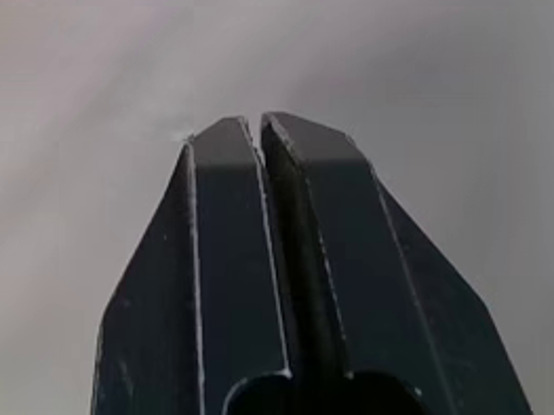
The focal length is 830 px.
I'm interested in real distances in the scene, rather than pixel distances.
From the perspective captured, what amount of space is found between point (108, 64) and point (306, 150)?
75mm

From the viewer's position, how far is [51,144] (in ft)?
0.462

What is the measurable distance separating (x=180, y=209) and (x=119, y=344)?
0.015 metres

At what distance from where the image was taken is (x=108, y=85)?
143 millimetres

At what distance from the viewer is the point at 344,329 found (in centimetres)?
6.4

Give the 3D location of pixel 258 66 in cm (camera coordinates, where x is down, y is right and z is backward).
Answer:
(-2.4, -0.3, -14.0)

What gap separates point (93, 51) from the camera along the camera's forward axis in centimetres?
14.5

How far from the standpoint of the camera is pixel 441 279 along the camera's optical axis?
7.0cm

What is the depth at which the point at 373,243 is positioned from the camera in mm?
71

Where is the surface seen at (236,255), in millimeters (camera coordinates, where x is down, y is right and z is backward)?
(4, -3, -69)

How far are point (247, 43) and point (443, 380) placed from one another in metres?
0.091

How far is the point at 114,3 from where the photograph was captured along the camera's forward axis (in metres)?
0.148

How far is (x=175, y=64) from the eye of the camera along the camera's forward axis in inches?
5.60

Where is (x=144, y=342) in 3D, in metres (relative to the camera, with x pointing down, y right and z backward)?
(0.010, -0.010, -0.064)

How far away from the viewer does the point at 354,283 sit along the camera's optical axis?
2.64 inches
